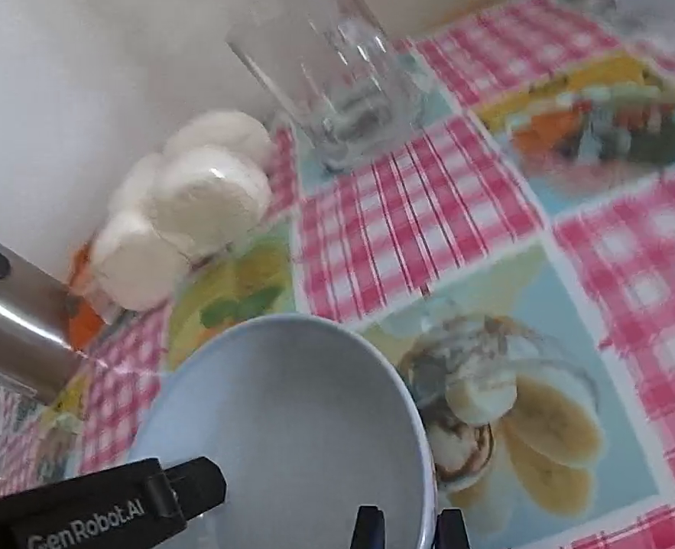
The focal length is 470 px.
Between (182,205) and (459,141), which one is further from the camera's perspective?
(182,205)

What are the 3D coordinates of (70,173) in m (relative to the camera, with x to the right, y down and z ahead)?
(-0.311, -0.136, 0.483)

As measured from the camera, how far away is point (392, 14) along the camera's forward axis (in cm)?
42.4

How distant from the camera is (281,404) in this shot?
6.03 inches

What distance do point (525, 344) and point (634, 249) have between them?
6.2cm

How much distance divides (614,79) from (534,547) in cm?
25.4

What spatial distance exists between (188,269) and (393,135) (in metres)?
0.17

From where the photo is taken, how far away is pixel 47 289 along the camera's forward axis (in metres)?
0.42

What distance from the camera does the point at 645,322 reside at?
0.14m

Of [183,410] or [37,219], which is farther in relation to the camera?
[37,219]

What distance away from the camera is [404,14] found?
0.42 meters

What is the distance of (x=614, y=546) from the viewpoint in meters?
0.11

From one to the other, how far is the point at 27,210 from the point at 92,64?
20.2cm

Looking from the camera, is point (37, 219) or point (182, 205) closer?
point (182, 205)

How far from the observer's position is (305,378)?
0.488 ft

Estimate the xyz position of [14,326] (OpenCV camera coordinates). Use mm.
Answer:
(-315, 26, 378)

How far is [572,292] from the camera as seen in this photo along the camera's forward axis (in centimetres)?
16.9
